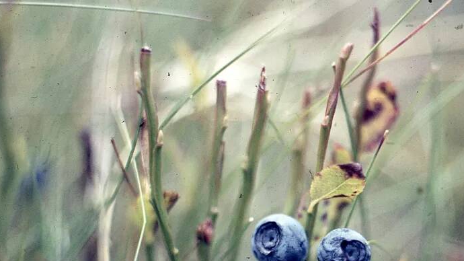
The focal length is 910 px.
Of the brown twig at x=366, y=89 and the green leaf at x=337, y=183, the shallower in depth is the green leaf.
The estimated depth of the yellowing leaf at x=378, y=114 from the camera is six inches.
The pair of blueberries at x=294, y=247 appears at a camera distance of five inches.
